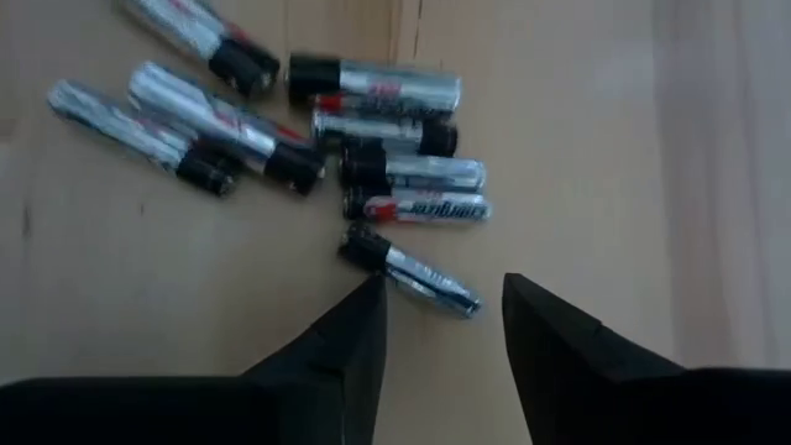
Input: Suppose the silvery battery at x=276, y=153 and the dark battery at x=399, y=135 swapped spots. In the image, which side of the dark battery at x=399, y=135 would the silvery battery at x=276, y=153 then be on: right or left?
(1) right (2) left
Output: 1
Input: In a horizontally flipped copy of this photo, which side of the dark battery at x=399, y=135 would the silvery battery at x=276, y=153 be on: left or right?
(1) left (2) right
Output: 2
